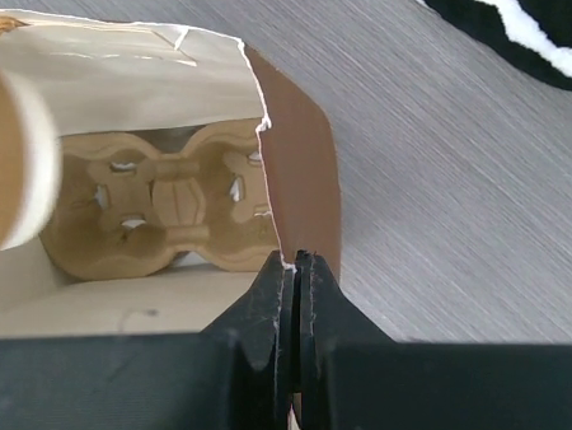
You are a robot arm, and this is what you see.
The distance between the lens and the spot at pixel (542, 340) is 15.8 in.
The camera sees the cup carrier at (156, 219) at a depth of 14.1 in.
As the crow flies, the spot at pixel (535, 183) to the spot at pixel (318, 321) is 14.6 in.
